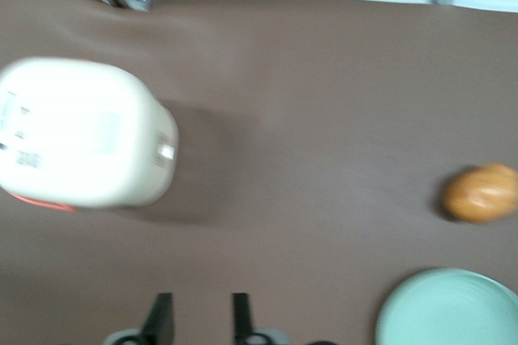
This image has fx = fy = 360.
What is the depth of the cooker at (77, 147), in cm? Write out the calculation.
True size ≈ 16.2 cm
Opposite edges: (71, 206), (87, 61)
Size in pixels = √((87 − 71)² + (206 − 61)²) = 146 px
Distance = focal length × true size ÷ size in pixels = 360 × 16.2 ÷ 146 = 39.9 cm
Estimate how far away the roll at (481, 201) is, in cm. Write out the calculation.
True size ≈ 7.6 cm
Opposite edges: (476, 166), (485, 222)
Size in pixels = √((485 − 476)² + (222 − 166)²) = 57 px
Distance = focal length × true size ÷ size in pixels = 360 × 7.6 ÷ 57 = 48.0 cm
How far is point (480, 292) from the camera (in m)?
0.49
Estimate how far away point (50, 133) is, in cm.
38.8
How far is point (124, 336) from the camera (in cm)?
11.2
